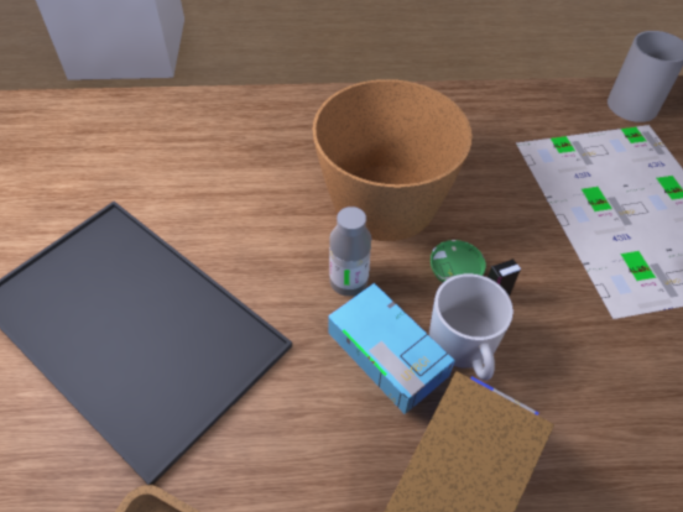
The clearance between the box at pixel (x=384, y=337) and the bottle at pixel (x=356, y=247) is 1.7 centimetres.
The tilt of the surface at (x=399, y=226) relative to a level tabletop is 77°.
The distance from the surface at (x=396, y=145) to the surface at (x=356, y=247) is 22.8 centimetres.
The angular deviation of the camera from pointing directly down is 36°.
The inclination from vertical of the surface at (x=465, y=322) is 90°.
